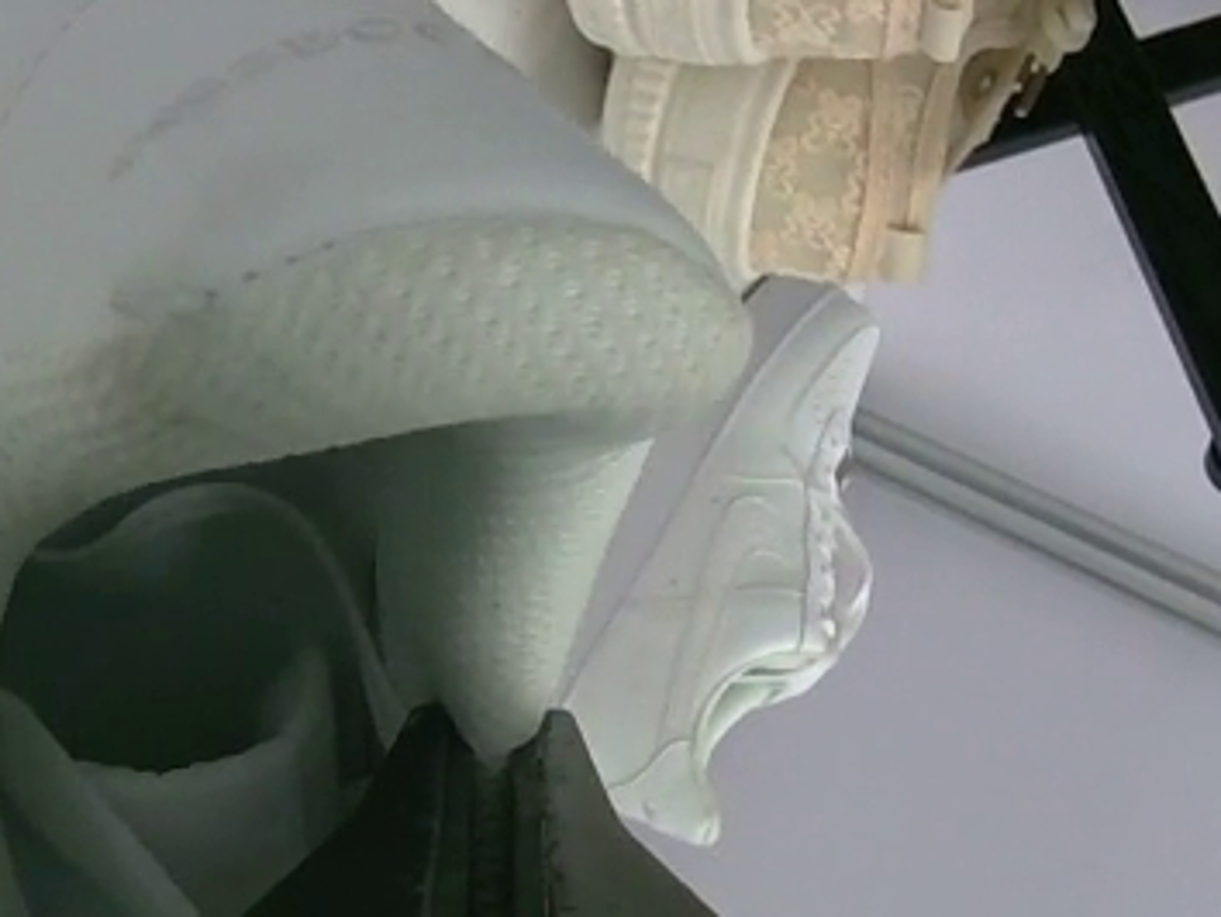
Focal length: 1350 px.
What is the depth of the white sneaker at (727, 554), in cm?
61.5
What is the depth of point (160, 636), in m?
0.153
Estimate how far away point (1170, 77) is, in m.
0.457
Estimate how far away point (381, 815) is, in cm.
10.9
